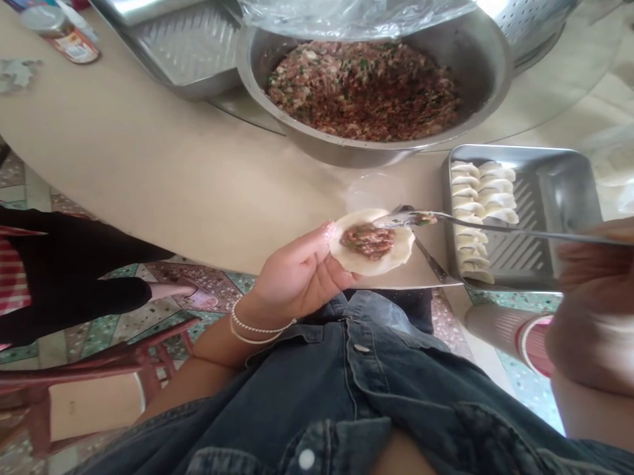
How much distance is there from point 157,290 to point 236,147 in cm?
113.8

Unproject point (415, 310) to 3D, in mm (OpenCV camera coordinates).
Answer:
(221, 218, 470)

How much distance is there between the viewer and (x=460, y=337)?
3.357 feet

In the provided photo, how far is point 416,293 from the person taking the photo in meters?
0.495

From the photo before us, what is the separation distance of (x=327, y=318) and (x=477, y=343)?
114.0cm

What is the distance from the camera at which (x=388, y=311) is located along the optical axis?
40.9 centimetres

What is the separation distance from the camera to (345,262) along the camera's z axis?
6.92 inches

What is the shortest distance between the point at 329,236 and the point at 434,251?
20.9 cm

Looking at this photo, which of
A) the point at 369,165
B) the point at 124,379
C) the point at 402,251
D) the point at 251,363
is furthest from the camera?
the point at 124,379

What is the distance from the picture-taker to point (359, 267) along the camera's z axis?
173 millimetres

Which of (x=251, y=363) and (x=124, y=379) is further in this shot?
(x=124, y=379)

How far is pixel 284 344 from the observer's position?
231 millimetres

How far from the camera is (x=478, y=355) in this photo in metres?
1.019

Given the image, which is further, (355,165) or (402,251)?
(355,165)

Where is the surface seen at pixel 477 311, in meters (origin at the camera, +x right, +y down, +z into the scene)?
(0.809, 0.496, 1.046)

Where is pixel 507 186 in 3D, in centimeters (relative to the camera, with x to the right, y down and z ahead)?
(27.3, -9.7, 29.2)

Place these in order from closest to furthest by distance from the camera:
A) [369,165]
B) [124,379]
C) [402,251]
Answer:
[402,251] < [369,165] < [124,379]

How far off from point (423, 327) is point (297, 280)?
17.66 inches

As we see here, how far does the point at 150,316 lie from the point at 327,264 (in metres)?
1.286

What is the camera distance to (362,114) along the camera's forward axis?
0.280 meters

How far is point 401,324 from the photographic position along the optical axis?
1.284 ft

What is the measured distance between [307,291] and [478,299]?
1.266 meters
